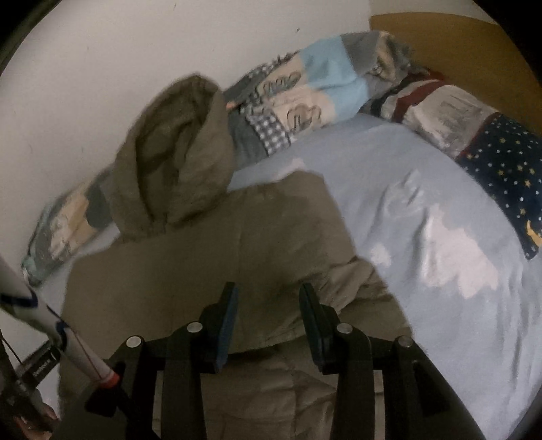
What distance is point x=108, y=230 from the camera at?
48.1cm
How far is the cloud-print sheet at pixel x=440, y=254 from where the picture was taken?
18.0cm
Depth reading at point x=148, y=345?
6.7cm
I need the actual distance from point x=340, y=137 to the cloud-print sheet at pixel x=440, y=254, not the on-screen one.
34.6cm
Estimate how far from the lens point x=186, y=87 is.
28.9cm
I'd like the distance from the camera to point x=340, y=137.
42.1cm
